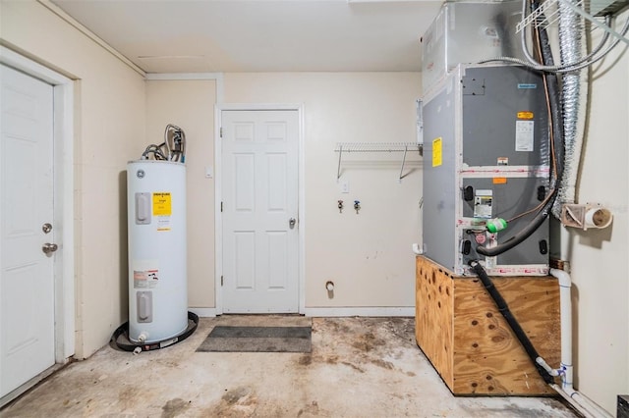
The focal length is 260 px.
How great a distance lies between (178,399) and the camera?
5.08ft

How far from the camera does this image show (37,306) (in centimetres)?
173

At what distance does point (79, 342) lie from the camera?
1905 mm

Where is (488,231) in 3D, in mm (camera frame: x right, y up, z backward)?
(995, -126, -1471)

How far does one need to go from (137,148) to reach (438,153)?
8.79 feet

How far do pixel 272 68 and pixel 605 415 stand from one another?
129 inches

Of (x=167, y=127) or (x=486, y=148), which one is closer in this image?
(x=486, y=148)

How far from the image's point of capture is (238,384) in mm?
1672

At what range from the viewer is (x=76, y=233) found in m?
1.89

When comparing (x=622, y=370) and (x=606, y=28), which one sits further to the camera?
(x=622, y=370)

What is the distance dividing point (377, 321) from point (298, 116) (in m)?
2.18

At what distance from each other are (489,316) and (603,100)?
1.30m

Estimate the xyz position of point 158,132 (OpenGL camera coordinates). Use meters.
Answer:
(-1.58, 0.77, -2.62)

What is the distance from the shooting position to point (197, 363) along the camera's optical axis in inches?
74.2

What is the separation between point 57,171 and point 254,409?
2.09 metres

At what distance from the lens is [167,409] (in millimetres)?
1475

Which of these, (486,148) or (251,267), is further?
(251,267)

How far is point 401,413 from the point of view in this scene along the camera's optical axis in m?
1.43

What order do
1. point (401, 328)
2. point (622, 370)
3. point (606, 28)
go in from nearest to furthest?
point (606, 28), point (622, 370), point (401, 328)

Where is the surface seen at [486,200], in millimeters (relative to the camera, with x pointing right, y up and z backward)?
(996, 49, -1498)

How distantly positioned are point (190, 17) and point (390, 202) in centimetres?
222

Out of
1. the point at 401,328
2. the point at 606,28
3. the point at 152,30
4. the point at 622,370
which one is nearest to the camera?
the point at 606,28

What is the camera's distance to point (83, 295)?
1.90 metres
